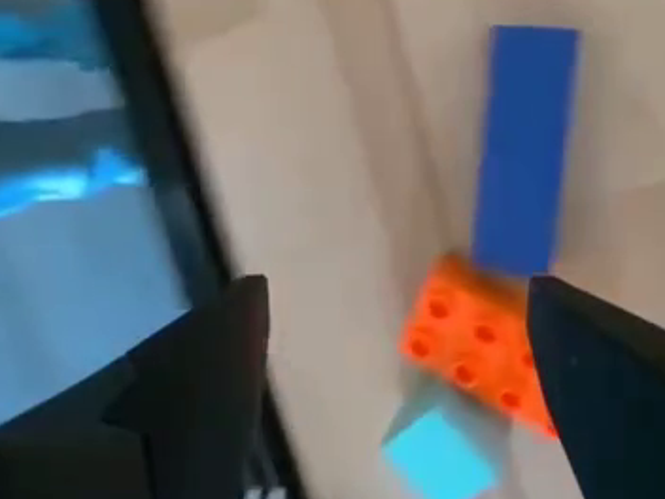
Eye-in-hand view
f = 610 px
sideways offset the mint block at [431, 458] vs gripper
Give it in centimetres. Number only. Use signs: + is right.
+1.5
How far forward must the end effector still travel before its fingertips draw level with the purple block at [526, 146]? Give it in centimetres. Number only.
7.3
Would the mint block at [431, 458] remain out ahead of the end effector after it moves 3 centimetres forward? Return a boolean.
True
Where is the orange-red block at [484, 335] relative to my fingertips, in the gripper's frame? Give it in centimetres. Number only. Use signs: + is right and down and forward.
(+3.0, +4.9, +6.0)
